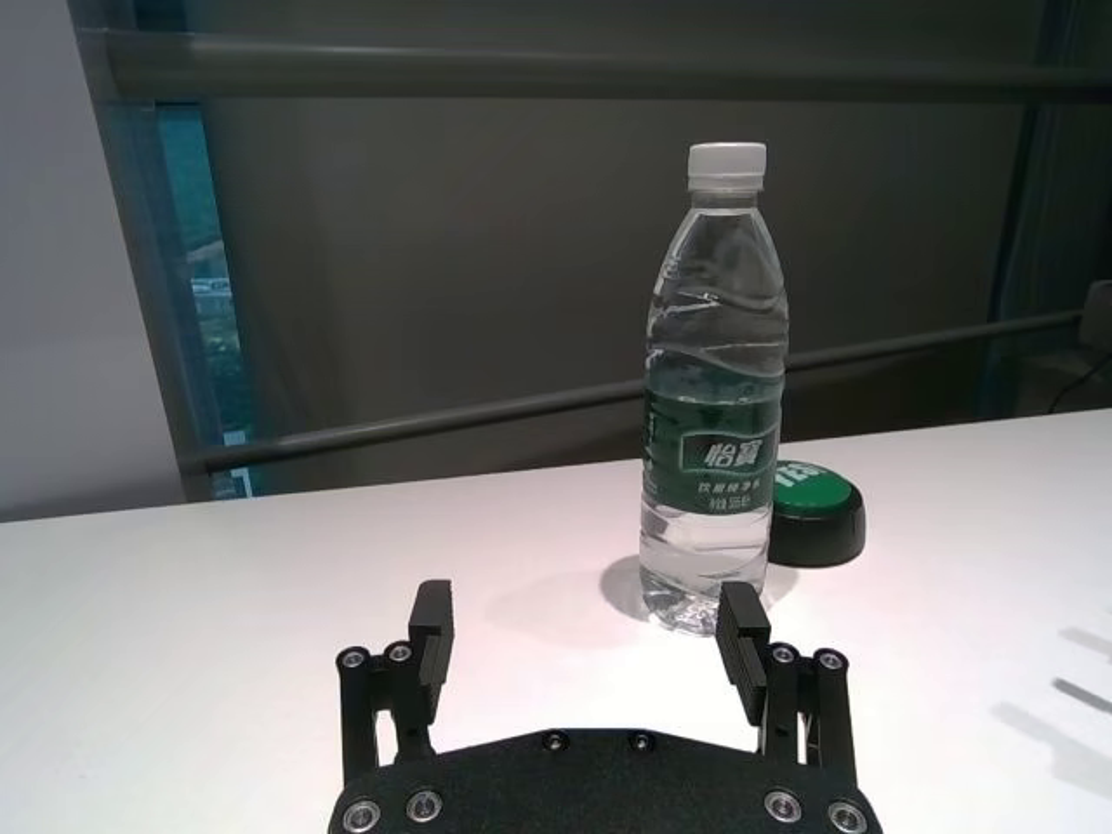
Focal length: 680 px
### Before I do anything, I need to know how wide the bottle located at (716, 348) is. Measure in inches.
2.3 in

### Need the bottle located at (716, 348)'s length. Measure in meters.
0.226 m

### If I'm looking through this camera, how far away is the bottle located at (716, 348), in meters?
0.285 m

